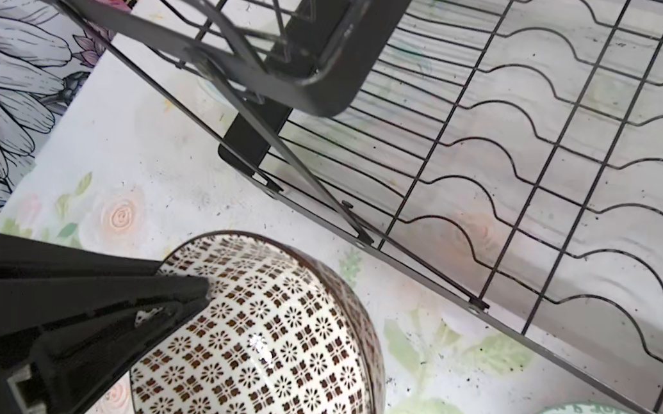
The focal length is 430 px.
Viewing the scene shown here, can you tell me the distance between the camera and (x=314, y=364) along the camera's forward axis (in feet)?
0.65

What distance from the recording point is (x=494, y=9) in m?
0.39

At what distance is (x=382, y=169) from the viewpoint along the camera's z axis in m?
0.39

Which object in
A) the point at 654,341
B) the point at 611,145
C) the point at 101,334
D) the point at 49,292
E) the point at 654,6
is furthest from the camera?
the point at 654,6

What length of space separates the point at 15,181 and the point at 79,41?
20.0 centimetres

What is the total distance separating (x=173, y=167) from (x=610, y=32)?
1.453ft

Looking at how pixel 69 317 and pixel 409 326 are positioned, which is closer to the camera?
pixel 69 317

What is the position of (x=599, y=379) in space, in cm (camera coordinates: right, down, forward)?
(19.0, 11.4, 27.4)

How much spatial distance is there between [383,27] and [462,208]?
0.778 feet

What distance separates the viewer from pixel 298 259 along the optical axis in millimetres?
164

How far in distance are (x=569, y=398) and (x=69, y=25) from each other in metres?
0.72

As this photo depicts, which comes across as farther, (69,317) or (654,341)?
(654,341)

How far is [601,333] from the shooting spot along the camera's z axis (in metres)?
0.28

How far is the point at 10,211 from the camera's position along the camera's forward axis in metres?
0.59

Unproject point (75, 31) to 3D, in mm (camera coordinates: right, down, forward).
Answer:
(-338, -219, 656)

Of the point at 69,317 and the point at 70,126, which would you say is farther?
the point at 70,126

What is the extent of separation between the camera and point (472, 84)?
0.37 metres

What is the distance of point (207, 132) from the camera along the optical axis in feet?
1.65

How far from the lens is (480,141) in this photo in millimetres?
356

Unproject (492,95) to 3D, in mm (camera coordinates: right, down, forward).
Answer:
(140, -89, 362)

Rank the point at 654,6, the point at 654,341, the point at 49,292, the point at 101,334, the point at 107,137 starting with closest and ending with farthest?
1. the point at 49,292
2. the point at 101,334
3. the point at 654,341
4. the point at 654,6
5. the point at 107,137

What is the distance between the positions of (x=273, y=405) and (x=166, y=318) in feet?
0.21

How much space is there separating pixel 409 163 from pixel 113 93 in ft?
1.33
